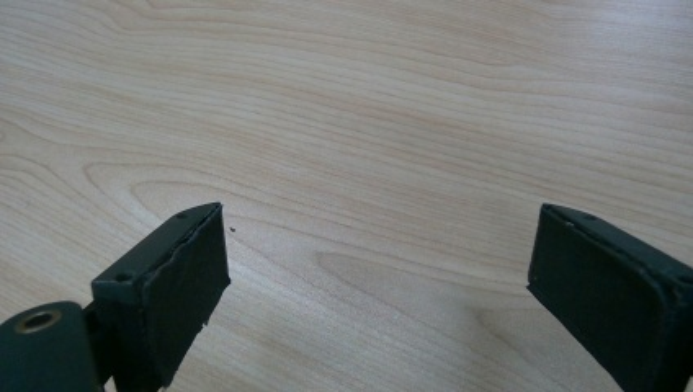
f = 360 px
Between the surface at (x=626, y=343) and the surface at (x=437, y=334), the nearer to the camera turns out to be the surface at (x=626, y=343).
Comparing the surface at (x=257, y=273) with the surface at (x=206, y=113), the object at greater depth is the surface at (x=206, y=113).
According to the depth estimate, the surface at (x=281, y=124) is 7 inches from the camera.
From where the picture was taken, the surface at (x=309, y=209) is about 6 inches away.
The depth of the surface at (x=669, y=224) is 5 inches.
